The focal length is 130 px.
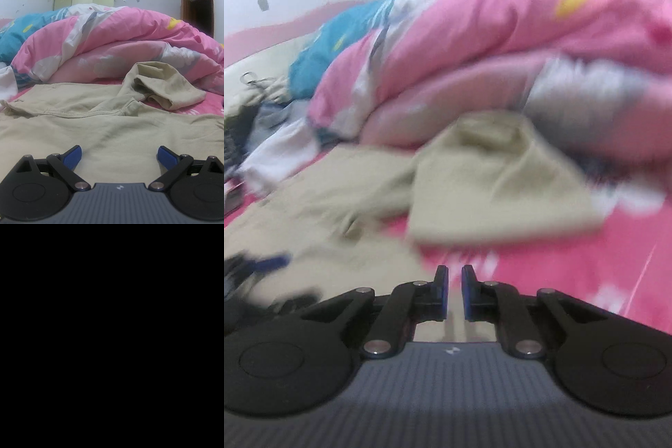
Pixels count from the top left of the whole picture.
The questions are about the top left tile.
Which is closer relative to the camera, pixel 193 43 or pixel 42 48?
pixel 42 48

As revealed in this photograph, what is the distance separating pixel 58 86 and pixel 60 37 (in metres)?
0.16

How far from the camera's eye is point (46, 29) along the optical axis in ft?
1.03

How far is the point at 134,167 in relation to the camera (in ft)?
0.40

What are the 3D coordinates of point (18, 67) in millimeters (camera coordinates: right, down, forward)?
(-321, -155, 329)

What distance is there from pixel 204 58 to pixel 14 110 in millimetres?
601

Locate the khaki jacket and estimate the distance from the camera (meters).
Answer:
[101,131], 0.161 meters

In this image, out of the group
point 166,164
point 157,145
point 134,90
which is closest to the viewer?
point 166,164

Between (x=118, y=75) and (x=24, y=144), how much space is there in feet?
1.21

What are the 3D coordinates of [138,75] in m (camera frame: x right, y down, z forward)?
(0.068, -0.094, 0.313)

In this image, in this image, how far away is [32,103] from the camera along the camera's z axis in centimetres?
21.8

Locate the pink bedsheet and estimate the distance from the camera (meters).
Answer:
[211,101], 0.309 meters

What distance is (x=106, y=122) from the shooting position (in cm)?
17.1

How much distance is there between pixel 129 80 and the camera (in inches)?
11.59

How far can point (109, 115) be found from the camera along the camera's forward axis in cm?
18.6

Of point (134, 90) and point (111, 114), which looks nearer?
point (111, 114)

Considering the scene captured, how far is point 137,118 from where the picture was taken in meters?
0.18

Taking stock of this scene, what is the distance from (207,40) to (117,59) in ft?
1.58

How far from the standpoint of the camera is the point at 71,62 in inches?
14.44

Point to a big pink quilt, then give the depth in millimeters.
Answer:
(118, 48), 361 millimeters
